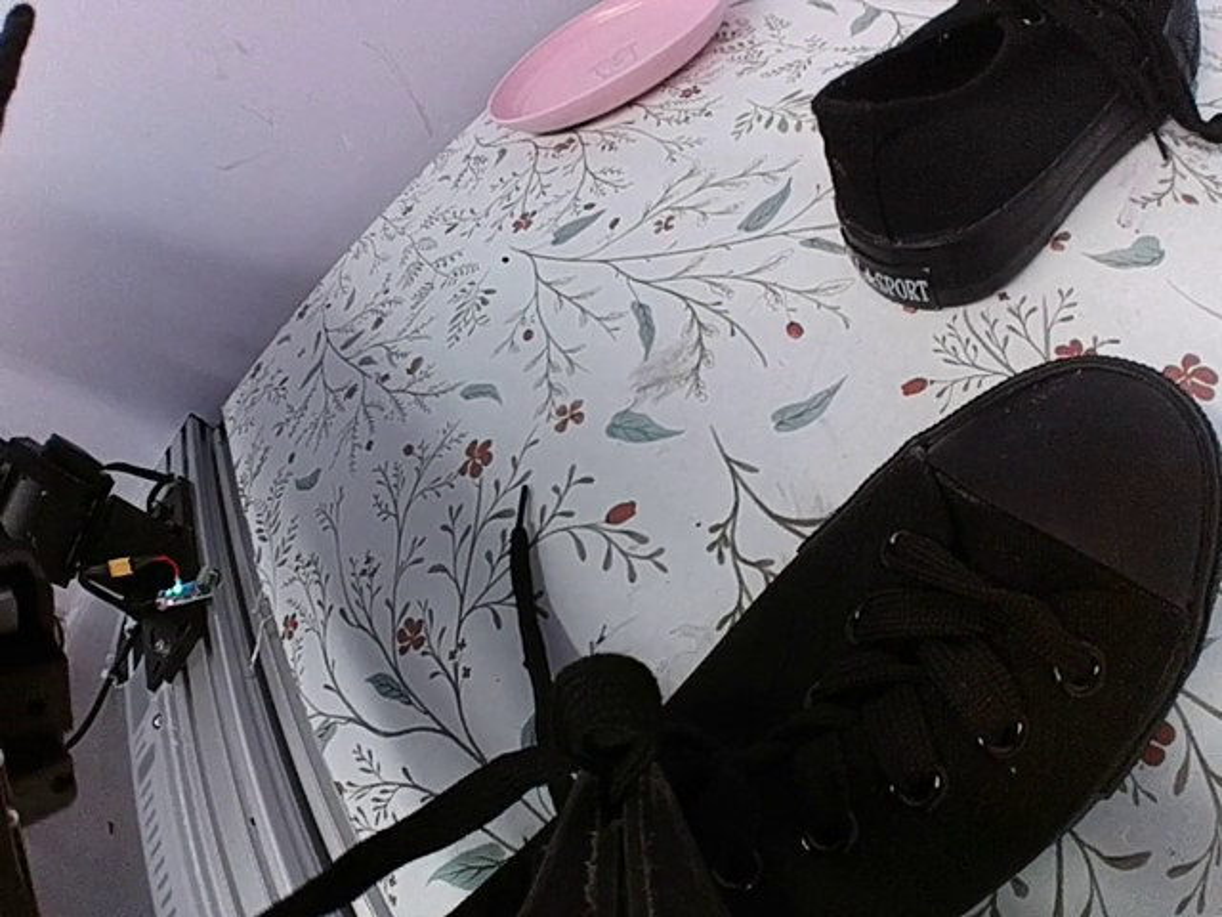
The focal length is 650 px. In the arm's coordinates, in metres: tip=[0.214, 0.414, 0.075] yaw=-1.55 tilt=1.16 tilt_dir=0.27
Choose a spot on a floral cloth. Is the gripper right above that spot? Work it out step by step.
Floral cloth: pixel (617, 316)
Where the gripper would land: (761, 812)
Error right in the image ≈ -0.032 m
Error up in the image ≈ 0.191 m
Image right, in the arm's axes = (cos(yaw), sin(yaw)) = (cos(-1.55), sin(-1.55)) = (0.021, -1.000)
Image up, in the arm's axes = (-sin(yaw), cos(yaw)) = (1.000, 0.021)
Move = error right * image right + error up * image up = -0.032 * (0.021, -1.000) + 0.191 * (1.000, 0.021) = (0.190, 0.036) m
New position = tip + move = (0.214, 0.414) + (0.190, 0.036) = (0.404, 0.450) m
Distance to move = sqrt(0.190^2 + 0.036^2) = 0.193 m
Lined up (within 0.02 m)? 0.193 >= 0.02, so no
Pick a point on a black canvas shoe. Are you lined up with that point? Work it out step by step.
Black canvas shoe: pixel (969, 654)
Where the gripper would land: (761, 812)
Error right in the image ≈ 0.056 m
Error up in the image ≈ 0.017 m
Image right, in the arm's axes = (cos(yaw), sin(yaw)) = (cos(-1.55), sin(-1.55)) = (0.021, -1.000)
Image up, in the arm's axes = (-sin(yaw), cos(yaw)) = (1.000, 0.021)
Move = error right * image right + error up * image up = 0.056 * (0.021, -1.000) + 0.017 * (1.000, 0.021) = (0.018, -0.056) m
New position = tip + move = (0.214, 0.414) + (0.018, -0.056) = (0.232, 0.358) m
Distance to move = sqrt(0.018^2 + (-0.056)^2) = 0.059 m
Lined up (within 0.02 m)? 0.059 >= 0.02, so no
